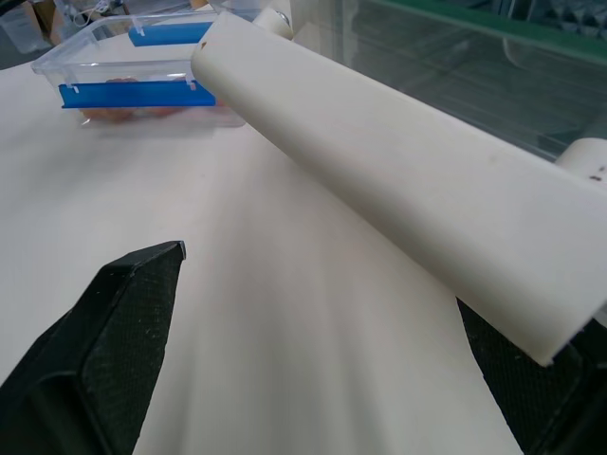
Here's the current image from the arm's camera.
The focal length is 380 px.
Question: what is distance between the point at 137,321 and the point at 234,52
Report lengths in cm. Tell me briefly.
Answer: Roughly 7 cm.

Question: what is distance between the point at 72,92 and the point at 198,63
Report lengths in cm. Tell me briefly.
Answer: Roughly 28 cm.

Question: what is distance between the point at 377,128 and the point at 369,185
Report lengths in cm. Tell me briefly.
Answer: Roughly 1 cm.

Question: Compute the depth of the point at 72,92 in camera coordinates. Report lengths in cm. Tell me briefly.
Answer: Its depth is about 31 cm.

